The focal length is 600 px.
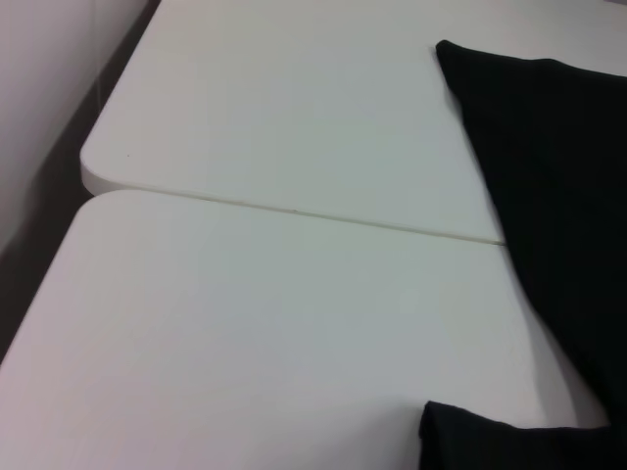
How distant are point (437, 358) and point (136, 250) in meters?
0.16

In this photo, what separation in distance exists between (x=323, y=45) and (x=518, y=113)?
183 millimetres

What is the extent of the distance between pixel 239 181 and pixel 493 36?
41.1cm

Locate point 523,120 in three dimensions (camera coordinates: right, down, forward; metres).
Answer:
(0.178, -0.097, 0.494)

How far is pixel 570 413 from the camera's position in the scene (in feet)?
0.93

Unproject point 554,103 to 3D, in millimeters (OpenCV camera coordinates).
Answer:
(216, -118, 527)

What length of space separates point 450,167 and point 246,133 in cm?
14.7

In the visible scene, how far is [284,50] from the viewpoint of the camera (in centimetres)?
52.5

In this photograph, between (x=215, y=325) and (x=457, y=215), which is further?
(x=457, y=215)

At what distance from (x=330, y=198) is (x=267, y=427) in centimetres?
16.7

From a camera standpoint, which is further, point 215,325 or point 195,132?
point 195,132

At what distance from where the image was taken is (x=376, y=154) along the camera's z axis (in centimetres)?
42.5

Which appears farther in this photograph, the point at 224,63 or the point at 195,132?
the point at 224,63

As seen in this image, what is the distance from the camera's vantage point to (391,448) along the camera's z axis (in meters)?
0.25

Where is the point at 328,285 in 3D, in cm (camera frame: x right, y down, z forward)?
(1.2, 2.5, 31.8)

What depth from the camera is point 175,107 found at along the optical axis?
1.381 feet

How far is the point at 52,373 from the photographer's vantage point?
24.8cm

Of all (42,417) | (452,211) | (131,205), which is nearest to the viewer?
(42,417)

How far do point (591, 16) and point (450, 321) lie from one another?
63.3cm

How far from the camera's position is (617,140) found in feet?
1.63

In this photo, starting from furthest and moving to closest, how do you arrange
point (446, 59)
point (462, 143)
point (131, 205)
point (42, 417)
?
point (446, 59), point (462, 143), point (131, 205), point (42, 417)

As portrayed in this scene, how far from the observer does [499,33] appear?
2.156 feet

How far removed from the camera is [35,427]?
230 mm
